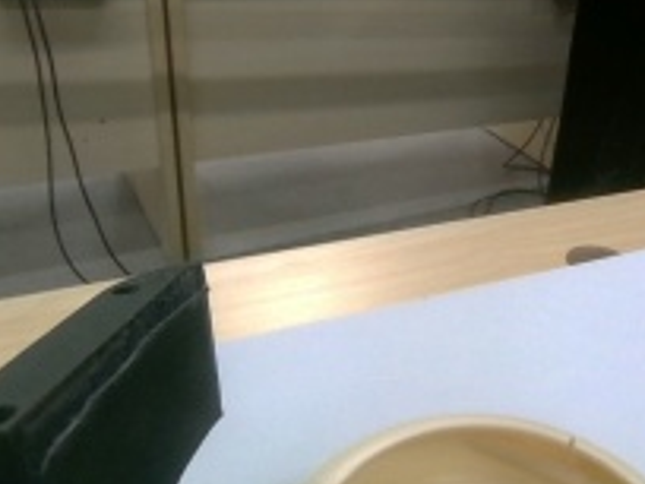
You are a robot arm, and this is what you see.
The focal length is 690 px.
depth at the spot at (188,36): 1381 mm
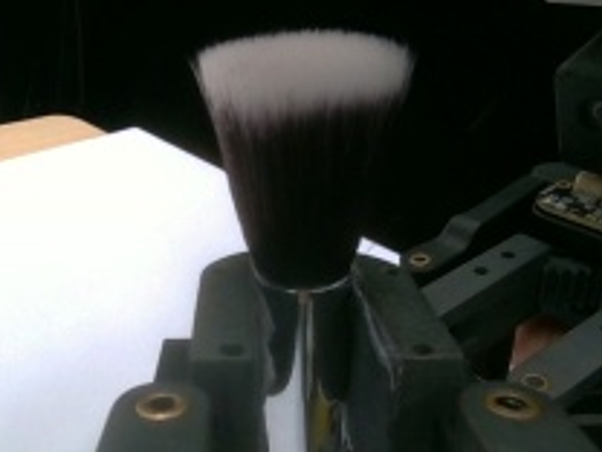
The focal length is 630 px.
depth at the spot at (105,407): 302 mm
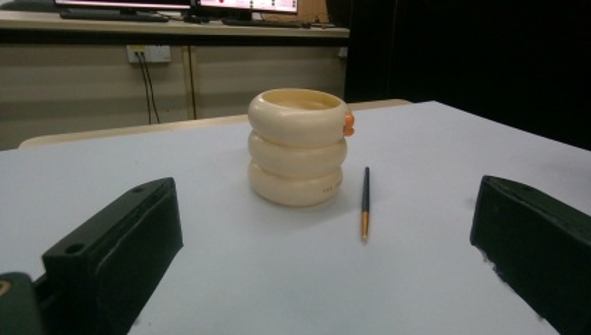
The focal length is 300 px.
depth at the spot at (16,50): 1103 mm
